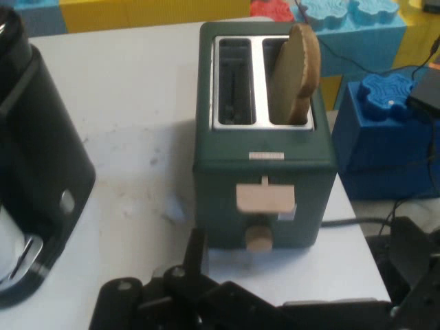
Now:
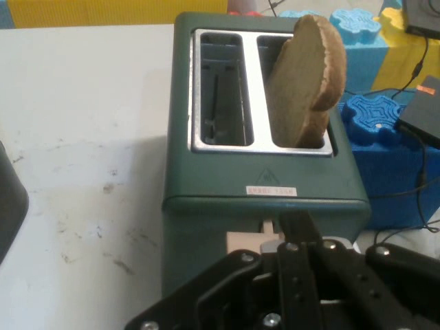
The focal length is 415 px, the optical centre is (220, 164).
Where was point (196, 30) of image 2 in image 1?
[216, 37]
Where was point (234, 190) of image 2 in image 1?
[240, 155]
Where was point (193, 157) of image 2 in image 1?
[213, 134]
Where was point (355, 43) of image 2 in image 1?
[374, 24]
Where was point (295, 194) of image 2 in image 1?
[283, 157]
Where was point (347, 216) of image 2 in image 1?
[321, 172]
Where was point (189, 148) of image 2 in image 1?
[210, 128]
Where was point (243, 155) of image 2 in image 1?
[248, 131]
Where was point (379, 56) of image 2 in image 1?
[398, 35]
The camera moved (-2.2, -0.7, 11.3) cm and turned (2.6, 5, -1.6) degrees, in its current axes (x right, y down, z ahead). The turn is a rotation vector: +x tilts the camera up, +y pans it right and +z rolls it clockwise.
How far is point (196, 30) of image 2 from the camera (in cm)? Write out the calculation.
In image 1: (216, 37)
Lens distortion: small
Corrected for the turn = (216, 37) rotated by (-2.6, -5, 1.6) degrees = (183, 56)
Disparity in y = 56 − 30 = 26 px
Pixels from centre = 56 − 164 = -108 px
Depth = (focal length × move down − pixels from centre × move ahead) / disparity = (415 × (-0.7) − (-108) × 11.3) / 26 = (-290.5 − (-1220.4)) / 26 = 929.9 / 26 = 35.8 cm
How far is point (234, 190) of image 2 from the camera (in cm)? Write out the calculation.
In image 1: (240, 155)
Lens distortion: small
Corrected for the turn = (240, 155) rotated by (-2.6, -5, 1.6) degrees = (204, 174)
Disparity in x = 204 − 234 = -30 px
Pixels from centre = 204 − 220 = -16 px
Depth = (focal length × move right − pixels from centre × move ahead) / disparity = (415 × (-2.2) − (-16) × 11.3) / (-30) = (-913 − (-180.8)) / (-30) = -732.2 / (-30) = 24.4 cm
